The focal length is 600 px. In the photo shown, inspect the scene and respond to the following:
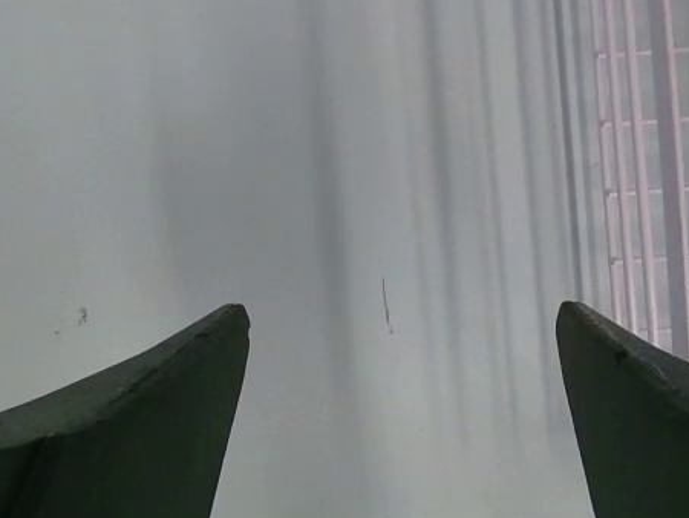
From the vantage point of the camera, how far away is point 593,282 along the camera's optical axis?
25.2cm

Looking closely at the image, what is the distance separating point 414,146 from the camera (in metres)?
0.255

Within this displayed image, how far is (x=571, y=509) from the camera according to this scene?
0.258m

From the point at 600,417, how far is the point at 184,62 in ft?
0.737

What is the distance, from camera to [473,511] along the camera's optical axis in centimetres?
26.1

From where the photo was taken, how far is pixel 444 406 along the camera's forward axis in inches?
10.22

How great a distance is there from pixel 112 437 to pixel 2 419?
15 millimetres

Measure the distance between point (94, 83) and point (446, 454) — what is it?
0.223 metres

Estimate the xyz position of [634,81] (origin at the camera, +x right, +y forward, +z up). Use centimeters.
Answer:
(12.5, 24.3, 7.6)

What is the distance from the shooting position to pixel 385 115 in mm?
256

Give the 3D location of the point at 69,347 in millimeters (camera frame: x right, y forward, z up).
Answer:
(-119, 273, -39)

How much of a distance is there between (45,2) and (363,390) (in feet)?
0.715

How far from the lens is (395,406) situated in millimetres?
261

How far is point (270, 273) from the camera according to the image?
264 millimetres

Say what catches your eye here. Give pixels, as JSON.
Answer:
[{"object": "white rack wires", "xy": [679, 150]}]
